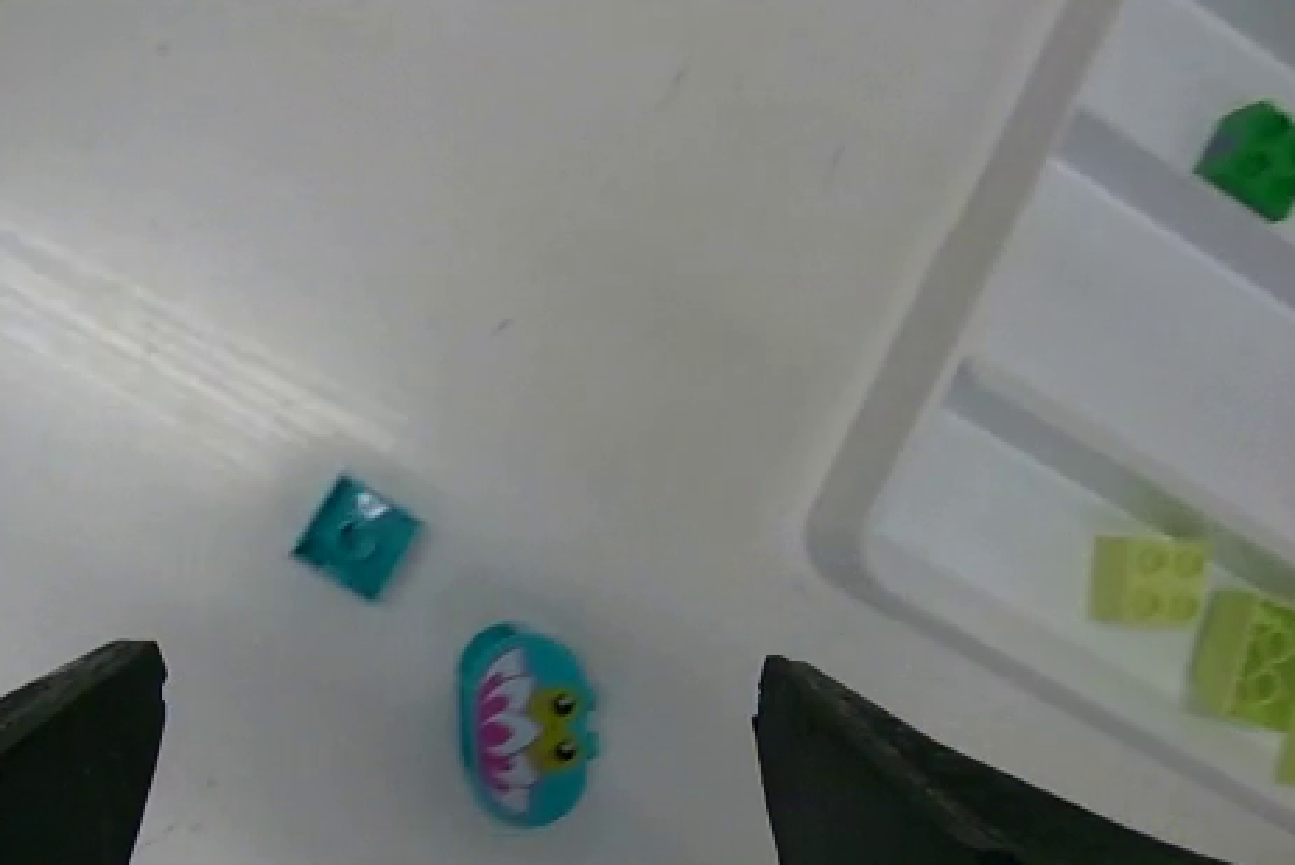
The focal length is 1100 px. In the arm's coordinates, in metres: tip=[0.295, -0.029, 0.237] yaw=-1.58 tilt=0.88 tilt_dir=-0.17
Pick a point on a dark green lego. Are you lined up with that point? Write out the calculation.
Dark green lego: pixel (1260, 158)
Going straight down, the gripper lands at: (359, 591)
Offset right in the picture ~ 0.324 m
Offset up in the picture ~ 0.156 m
Picture right, in the arm's axes = (cos(yaw), sin(yaw)) = (cos(-1.58), sin(-1.58)) = (-0.009, -1.000)
Picture up, in the arm's axes = (-sin(yaw), cos(yaw)) = (1.000, -0.009)
Move = offset right * picture right + offset up * picture up = 0.324 * (-0.009, -1.000) + 0.156 * (1.000, -0.009) = (0.153, -0.325) m
Goal = tip + move = (0.295, -0.029) + (0.153, -0.325) = (0.448, -0.354) m
Distance to move = sqrt(0.153**2 + (-0.325)**2) = 0.359 m
Lined up (within 0.02 m)? 0.359 >= 0.02, so no
